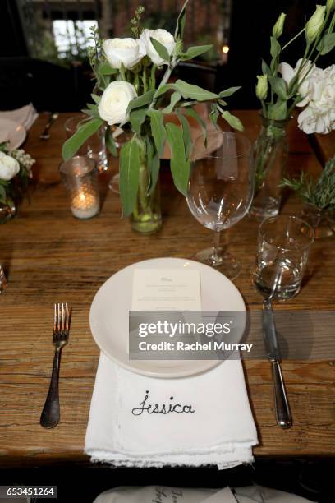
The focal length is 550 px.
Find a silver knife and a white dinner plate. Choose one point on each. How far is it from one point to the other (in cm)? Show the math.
Silver knife: pixel (276, 366), depth: about 73.0 cm
White dinner plate: pixel (121, 306), depth: about 78.5 cm
Offset across the image: about 22.5 cm
Depth offset = 78.5 - 73.0 = 5.5 cm
Distance = sqrt(offset across the image^2 + depth offset^2) = sqrt(22.5^2 + 5.5^2) = 23.2 cm
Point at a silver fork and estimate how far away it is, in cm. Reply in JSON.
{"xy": [59, 344], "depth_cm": 76.2}
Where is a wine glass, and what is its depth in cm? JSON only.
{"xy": [221, 191], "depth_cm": 84.7}
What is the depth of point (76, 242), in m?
0.92
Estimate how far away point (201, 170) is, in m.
0.84
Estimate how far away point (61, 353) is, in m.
0.76
